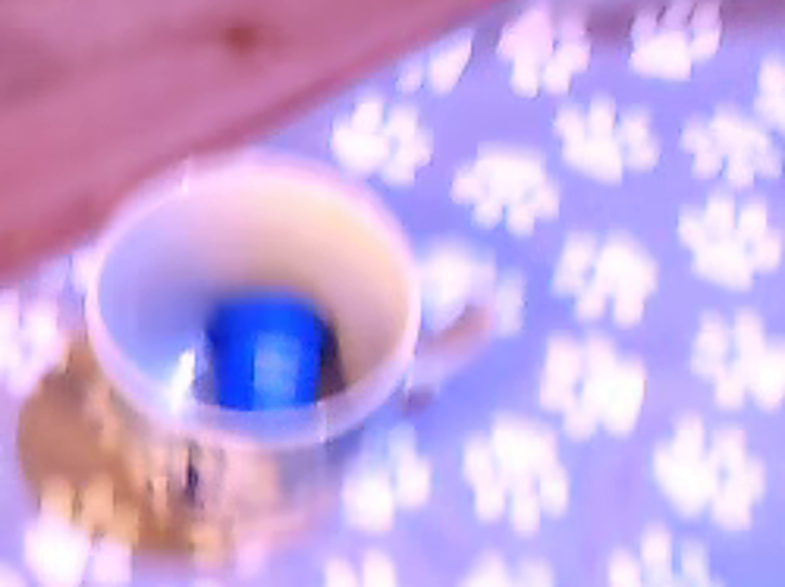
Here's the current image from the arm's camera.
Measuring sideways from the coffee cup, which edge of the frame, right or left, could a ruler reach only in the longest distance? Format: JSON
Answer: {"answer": "right"}
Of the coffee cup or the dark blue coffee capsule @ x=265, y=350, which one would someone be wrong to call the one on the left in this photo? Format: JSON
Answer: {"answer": "the dark blue coffee capsule"}
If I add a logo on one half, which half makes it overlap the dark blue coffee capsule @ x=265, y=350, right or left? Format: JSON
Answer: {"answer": "left"}
